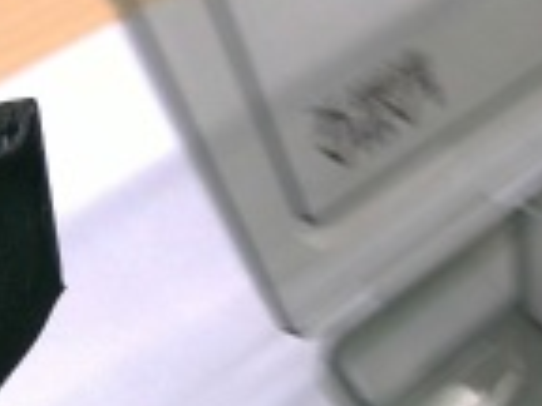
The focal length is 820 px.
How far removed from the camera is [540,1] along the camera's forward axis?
153 mm

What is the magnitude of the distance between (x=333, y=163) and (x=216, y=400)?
0.07 metres

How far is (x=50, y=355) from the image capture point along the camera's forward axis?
0.21m

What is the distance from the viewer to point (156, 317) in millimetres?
213

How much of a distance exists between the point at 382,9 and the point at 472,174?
0.04 m

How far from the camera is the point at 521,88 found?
6.38 inches

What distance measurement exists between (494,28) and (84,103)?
158 mm

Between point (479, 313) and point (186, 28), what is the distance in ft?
0.32

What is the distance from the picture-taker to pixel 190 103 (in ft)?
0.41

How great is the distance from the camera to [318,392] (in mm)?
190

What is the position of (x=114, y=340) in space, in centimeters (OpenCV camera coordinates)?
(-3.7, 3.3, 21.2)

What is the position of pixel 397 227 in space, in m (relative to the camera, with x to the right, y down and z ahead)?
(0.025, 0.005, 0.157)

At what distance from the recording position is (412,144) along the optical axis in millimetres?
155

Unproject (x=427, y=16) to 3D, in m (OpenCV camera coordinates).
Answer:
(0.028, -0.033, 0.140)

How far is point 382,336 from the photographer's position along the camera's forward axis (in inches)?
6.09

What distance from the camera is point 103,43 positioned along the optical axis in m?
0.29

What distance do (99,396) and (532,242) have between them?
0.11m
